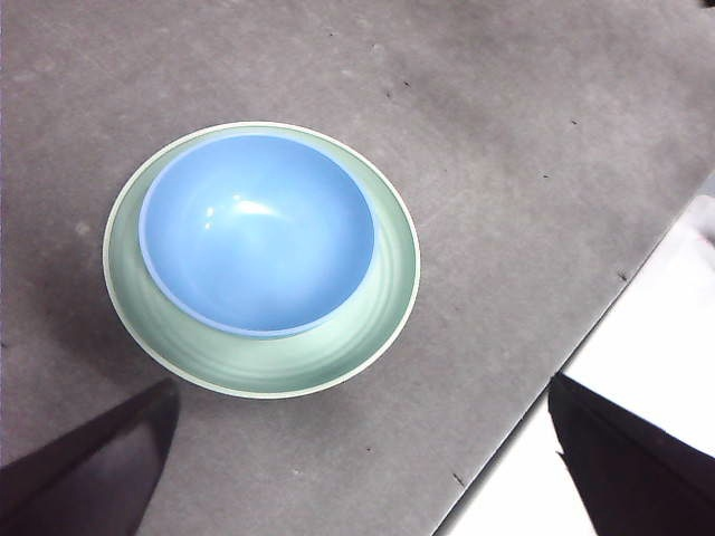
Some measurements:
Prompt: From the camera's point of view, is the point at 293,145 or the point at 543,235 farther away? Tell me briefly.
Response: The point at 543,235 is further away.

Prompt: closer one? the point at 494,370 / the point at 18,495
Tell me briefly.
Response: Looks like the point at 18,495.

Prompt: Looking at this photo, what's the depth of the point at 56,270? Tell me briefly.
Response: The depth is 0.319 meters.

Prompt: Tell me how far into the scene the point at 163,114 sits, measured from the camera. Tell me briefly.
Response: Estimated at 0.386 meters.

